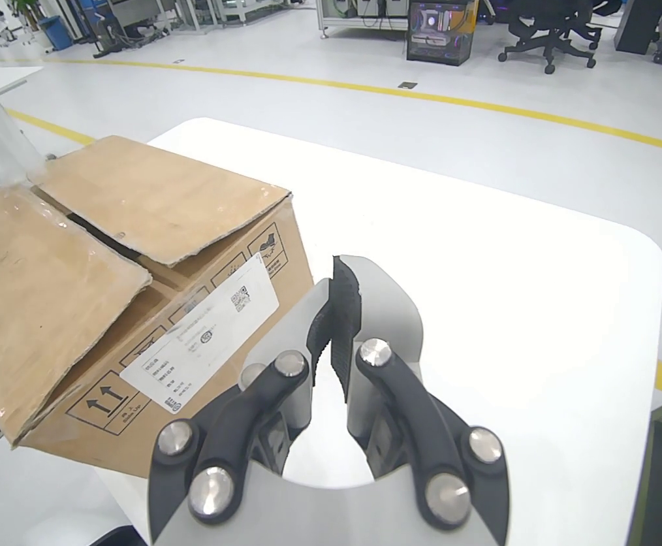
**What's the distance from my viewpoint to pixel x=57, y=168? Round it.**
Around 32 cm

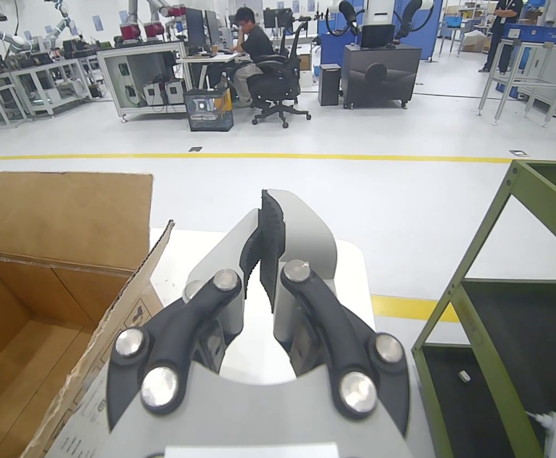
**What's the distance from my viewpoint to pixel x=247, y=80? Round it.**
Around 262 cm

